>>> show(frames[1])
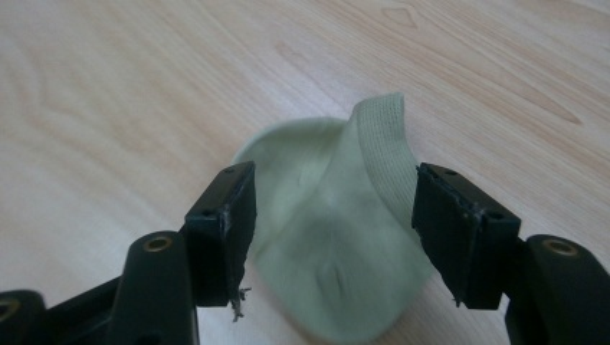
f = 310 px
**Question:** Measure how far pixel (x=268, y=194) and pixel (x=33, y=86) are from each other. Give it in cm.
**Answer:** 15.1

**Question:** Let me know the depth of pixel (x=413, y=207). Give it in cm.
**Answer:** 9.9

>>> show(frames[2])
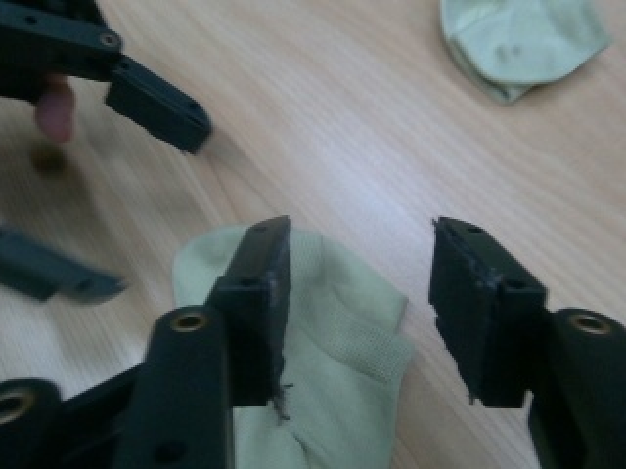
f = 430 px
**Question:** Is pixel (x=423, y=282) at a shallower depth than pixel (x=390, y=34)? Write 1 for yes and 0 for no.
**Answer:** 1

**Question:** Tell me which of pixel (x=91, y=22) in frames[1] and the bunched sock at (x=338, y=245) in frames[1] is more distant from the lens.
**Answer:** pixel (x=91, y=22) in frames[1]

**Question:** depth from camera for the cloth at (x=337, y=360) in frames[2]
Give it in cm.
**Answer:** 16.2

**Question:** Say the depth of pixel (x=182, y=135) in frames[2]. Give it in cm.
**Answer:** 16.8

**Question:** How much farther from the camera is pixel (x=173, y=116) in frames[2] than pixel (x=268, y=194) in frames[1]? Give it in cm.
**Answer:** 3.8

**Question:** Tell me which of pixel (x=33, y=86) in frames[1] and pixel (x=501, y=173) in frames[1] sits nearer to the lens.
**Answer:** pixel (x=501, y=173) in frames[1]

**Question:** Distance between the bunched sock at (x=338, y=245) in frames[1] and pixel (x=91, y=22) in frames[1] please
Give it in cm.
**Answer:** 19.3

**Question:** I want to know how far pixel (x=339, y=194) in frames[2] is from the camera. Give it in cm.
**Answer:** 19.5

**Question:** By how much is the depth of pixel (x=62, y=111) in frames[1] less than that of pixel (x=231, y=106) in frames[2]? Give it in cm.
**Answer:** 5.7

